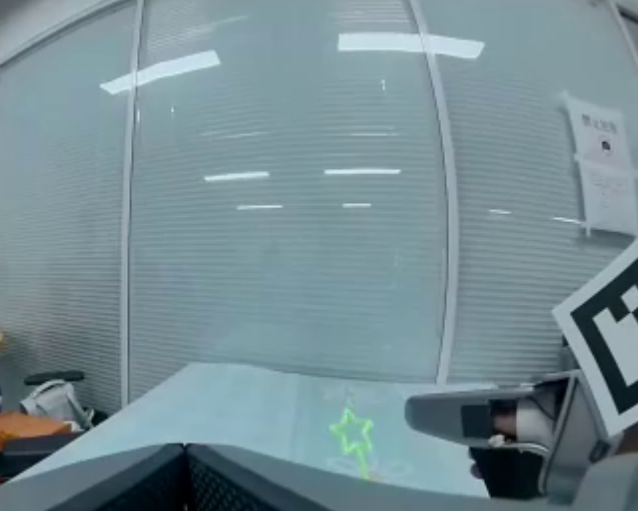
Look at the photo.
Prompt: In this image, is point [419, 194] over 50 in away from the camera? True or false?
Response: False.

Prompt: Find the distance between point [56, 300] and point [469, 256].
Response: 62.9 in.

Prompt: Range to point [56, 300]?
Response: 37.5 in.

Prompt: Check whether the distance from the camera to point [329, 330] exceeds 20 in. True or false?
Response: True.

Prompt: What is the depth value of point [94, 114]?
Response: 40.2 in.

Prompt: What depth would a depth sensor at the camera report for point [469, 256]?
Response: 39.8 in.

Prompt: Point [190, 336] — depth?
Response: 37.6 in.

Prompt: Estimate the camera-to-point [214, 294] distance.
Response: 38.2 in.

